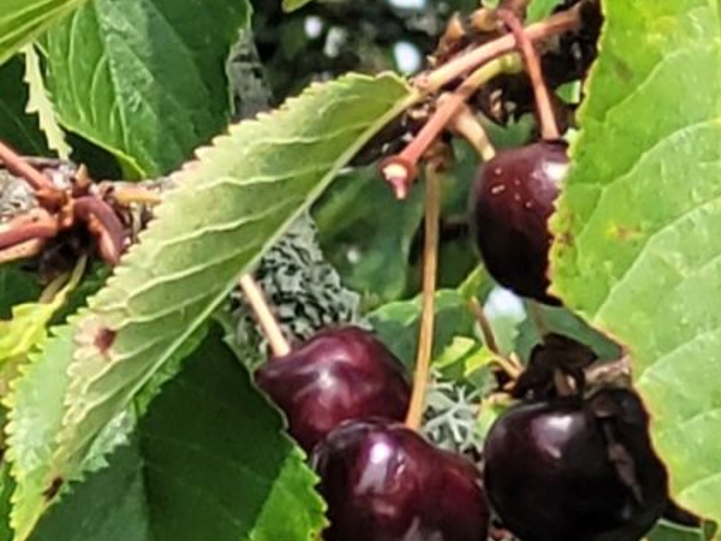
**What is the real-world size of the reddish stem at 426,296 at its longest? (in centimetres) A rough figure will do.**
My estimate is 3 centimeters.

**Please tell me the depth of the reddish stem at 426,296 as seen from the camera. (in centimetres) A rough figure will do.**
40 centimeters or so.

